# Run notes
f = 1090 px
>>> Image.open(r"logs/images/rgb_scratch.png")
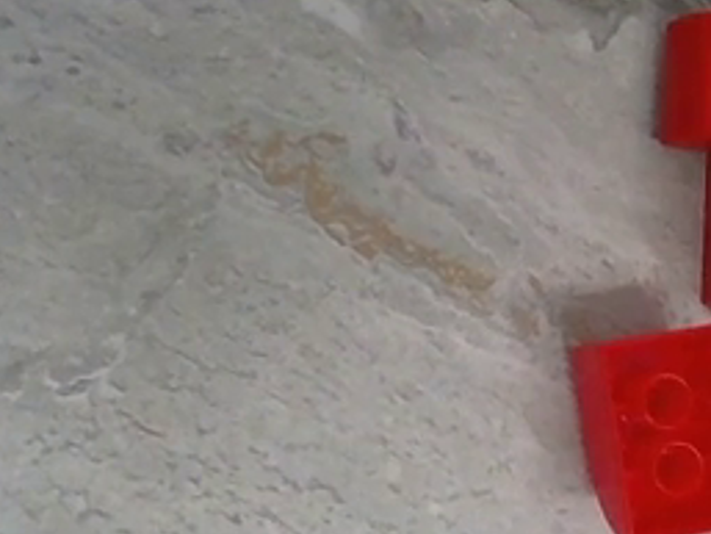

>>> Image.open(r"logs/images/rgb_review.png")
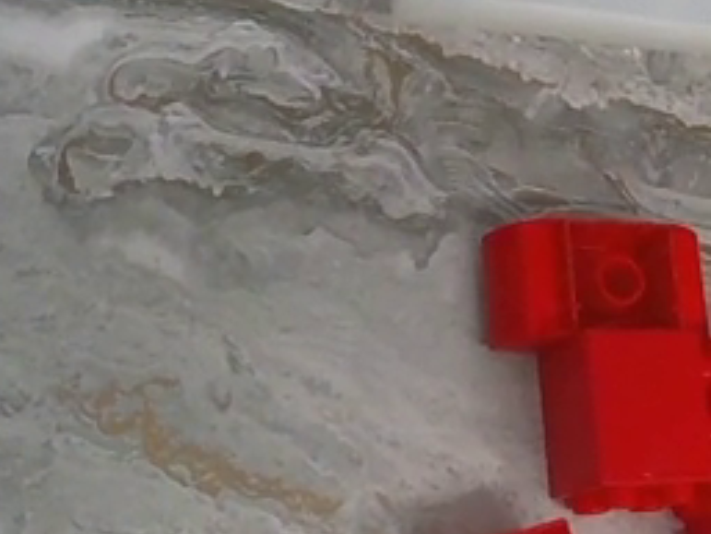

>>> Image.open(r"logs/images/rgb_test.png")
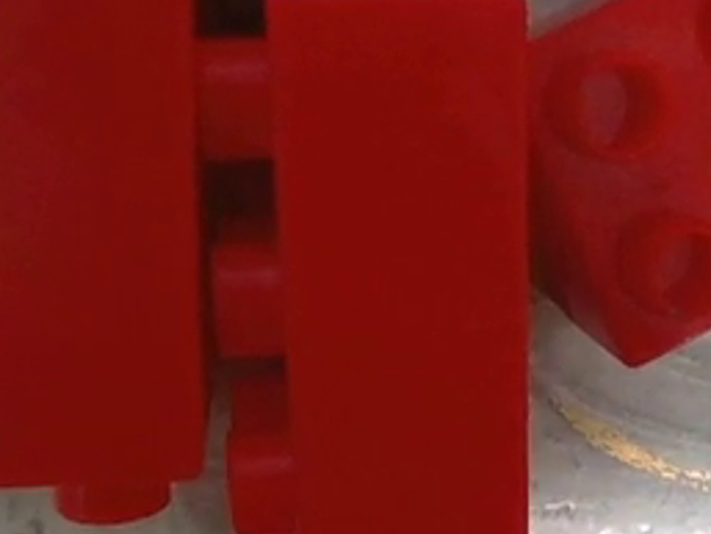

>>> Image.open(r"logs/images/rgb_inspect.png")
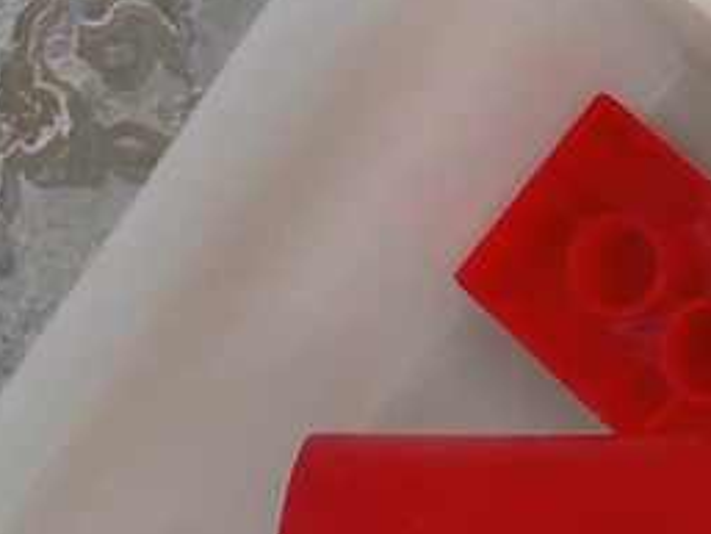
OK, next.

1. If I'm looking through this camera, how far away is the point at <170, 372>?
11.1 centimeters.
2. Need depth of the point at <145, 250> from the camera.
10.4 centimeters.
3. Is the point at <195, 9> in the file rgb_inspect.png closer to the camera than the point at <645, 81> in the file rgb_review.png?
Yep.
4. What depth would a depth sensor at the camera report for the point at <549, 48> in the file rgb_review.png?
32.0 centimeters.
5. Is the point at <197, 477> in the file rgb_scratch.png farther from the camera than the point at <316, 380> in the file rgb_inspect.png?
Yep.
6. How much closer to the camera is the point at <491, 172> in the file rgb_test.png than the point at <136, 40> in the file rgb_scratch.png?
17.5 centimeters.
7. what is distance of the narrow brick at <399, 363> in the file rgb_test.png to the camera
8.4 centimeters.
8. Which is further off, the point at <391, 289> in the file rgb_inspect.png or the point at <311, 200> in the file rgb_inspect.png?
The point at <391, 289> in the file rgb_inspect.png.
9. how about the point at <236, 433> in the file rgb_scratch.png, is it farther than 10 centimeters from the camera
Yep.
